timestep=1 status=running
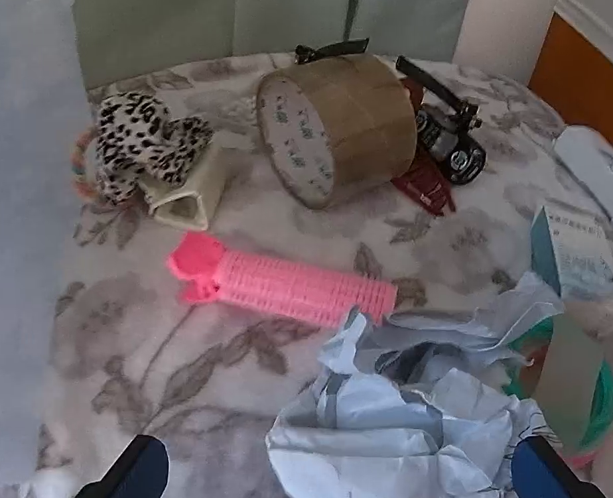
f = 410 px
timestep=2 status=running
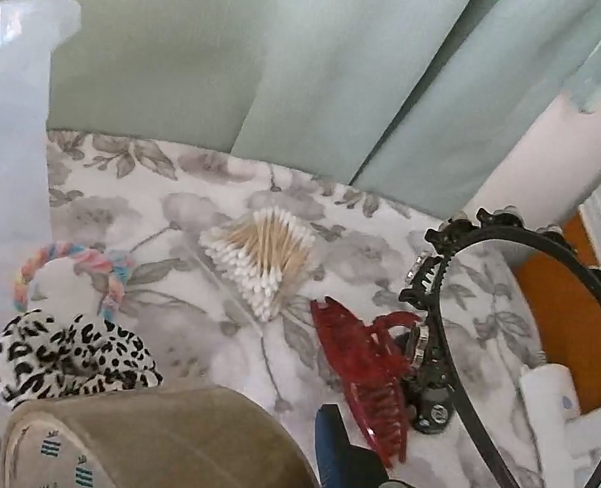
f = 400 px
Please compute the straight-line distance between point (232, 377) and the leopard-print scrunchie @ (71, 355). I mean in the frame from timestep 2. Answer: Approx. 9.9 centimeters
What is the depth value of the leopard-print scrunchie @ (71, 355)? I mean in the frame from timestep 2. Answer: Approx. 14.8 centimeters
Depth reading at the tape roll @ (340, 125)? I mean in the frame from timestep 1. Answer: Approx. 18.1 centimeters
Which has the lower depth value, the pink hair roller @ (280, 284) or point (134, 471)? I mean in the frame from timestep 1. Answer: Point (134, 471)
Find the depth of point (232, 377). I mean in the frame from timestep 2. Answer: Approx. 22.0 centimeters
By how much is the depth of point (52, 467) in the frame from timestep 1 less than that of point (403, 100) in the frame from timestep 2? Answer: 15.5 centimeters
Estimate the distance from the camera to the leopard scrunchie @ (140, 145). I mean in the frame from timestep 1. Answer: Approx. 18.3 centimeters
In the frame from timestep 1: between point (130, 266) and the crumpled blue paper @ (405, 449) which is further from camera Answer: Point (130, 266)
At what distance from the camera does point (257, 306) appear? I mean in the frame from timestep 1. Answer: Approx. 17.5 centimeters
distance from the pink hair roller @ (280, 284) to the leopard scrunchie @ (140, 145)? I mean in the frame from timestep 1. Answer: Approx. 9.7 centimeters
